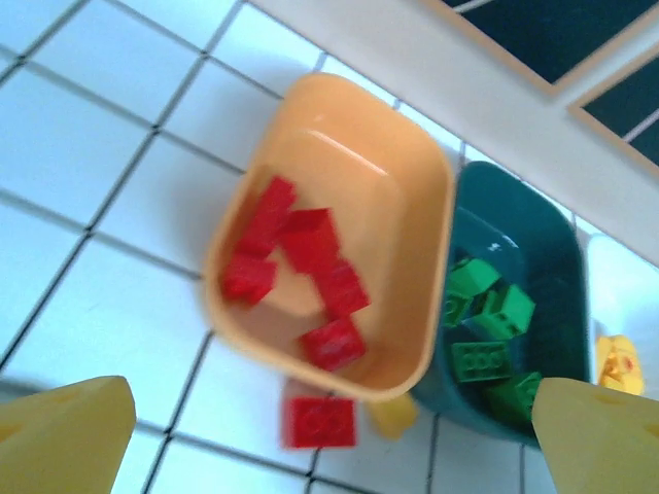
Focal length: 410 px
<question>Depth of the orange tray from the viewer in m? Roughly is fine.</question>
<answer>0.40 m</answer>
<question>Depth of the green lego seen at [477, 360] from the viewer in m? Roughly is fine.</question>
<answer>0.35 m</answer>
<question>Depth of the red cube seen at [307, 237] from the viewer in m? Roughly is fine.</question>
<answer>0.29 m</answer>
